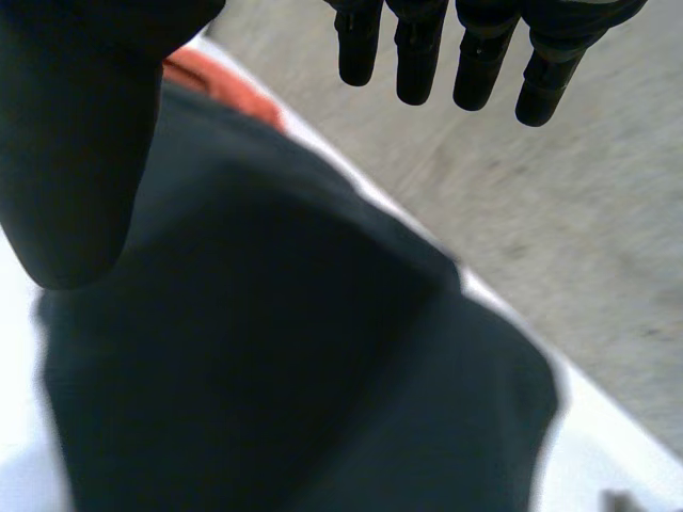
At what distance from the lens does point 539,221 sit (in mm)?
620

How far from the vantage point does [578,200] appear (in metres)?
0.590

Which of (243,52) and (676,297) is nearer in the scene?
(676,297)

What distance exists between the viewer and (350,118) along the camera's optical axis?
76.3 centimetres

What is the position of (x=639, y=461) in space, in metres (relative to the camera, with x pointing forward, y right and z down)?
(0.489, 0.355, 0.245)

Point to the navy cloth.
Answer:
(287, 353)

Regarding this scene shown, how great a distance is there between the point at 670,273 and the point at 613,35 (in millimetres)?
321

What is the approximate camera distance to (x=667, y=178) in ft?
1.755

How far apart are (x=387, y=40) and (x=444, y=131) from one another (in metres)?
0.189

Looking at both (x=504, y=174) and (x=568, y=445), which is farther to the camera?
(x=504, y=174)

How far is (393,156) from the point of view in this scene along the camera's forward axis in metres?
0.729

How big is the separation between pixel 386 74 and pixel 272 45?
268 millimetres

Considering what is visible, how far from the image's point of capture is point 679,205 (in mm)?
532

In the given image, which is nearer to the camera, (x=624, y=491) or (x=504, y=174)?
(x=624, y=491)

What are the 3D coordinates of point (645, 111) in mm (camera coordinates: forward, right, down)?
(539, 398, -183)

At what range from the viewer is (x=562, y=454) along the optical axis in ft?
1.296

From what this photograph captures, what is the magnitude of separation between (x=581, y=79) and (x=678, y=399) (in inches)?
17.75

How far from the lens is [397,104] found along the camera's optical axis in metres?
0.713
